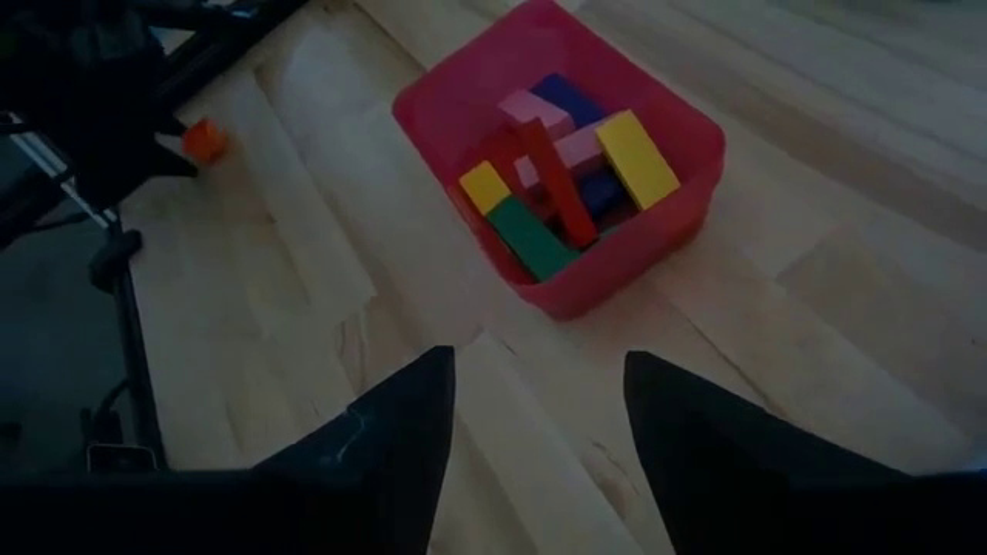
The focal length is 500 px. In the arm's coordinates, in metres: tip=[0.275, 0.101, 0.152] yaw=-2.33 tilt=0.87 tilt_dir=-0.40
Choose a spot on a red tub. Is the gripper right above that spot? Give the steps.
Red tub: at (535, 43)
Spot straight below the gripper: (648, 451)
Error right in the image ≈ -0.039 m
Error up in the image ≈ 0.263 m
Image right, in the arm's axes = (cos(yaw), sin(yaw)) = (cos(-2.33), sin(-2.33)) = (-0.688, -0.725)
Image up, in the arm's axes = (-sin(yaw), cos(yaw)) = (0.725, -0.688)
Move = error right · image right + error up · image up = -0.039 · (-0.688, -0.725) + 0.263 · (0.725, -0.688) = (0.218, -0.153) m
Goal = tip + move = (0.275, 0.101) + (0.218, -0.153) = (0.493, -0.052) m
Distance to move = √(0.218² + (-0.153)²) = 0.266 m
Lined up (within 0.02 m)? 0.266 ≥ 0.02, so no
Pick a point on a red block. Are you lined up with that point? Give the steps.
Red block: at (557, 179)
Spot straight below the gripper: (648, 451)
Error right in the image ≈ -0.027 m
Error up in the image ≈ 0.142 m
Image right, in the arm's axes = (cos(yaw), sin(yaw)) = (cos(-2.33), sin(-2.33)) = (-0.688, -0.725)
Image up, in the arm's axes = (-sin(yaw), cos(yaw)) = (0.725, -0.688)
Move = error right · image right + error up · image up = -0.027 · (-0.688, -0.725) + 0.142 · (0.725, -0.688) = (0.122, -0.078) m
Goal = tip + move = (0.275, 0.101) + (0.122, -0.078) = (0.397, 0.023) m
Distance to move = √(0.122² + (-0.078)²) = 0.145 m
Lined up (within 0.02 m)? 0.145 ≥ 0.02, so no
